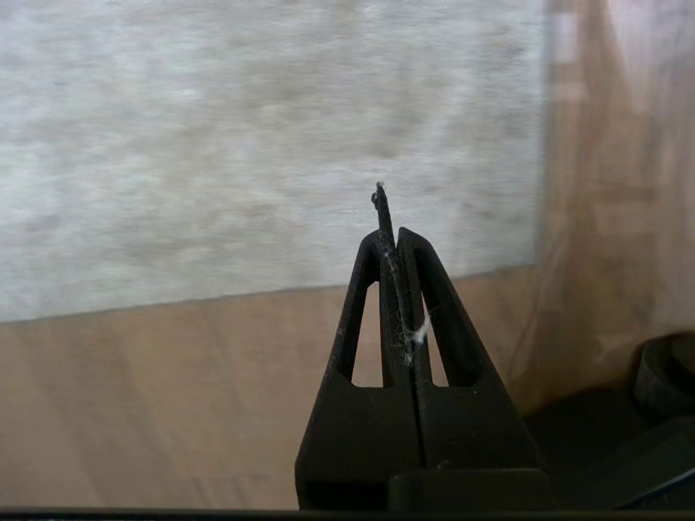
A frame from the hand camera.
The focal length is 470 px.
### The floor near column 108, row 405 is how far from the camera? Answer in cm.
Somewhere near 60.4 cm.

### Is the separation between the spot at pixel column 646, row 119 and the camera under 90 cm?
Yes

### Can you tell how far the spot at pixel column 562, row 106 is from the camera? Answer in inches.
The spot at pixel column 562, row 106 sits about 16.8 in away.

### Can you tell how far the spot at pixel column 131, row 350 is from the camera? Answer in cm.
That's 56.6 cm.

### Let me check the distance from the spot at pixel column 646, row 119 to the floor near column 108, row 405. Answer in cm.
My estimate is 68.8 cm.

